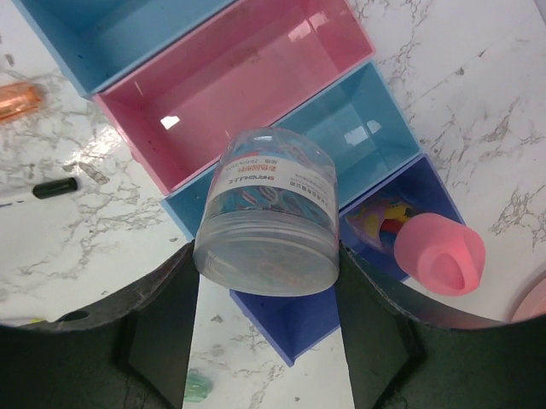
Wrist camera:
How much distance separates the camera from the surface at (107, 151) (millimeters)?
277 millimeters
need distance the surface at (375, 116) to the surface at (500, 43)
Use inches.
6.0 inches
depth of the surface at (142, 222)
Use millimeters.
289 millimeters
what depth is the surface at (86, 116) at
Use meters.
0.271 meters
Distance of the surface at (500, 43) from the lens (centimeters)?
29.9 centimeters
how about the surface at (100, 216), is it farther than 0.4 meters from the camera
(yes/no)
no
